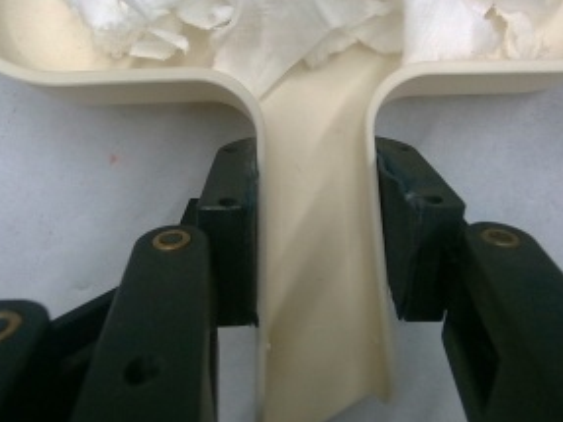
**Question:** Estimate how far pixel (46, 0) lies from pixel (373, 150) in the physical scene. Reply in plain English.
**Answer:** About 9.2 centimetres, straight-line.

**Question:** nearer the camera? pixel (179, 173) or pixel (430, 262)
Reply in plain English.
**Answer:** Pixel (430, 262) is nearer the lens.

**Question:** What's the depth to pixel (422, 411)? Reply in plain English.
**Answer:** Depth: 11.4 centimetres.

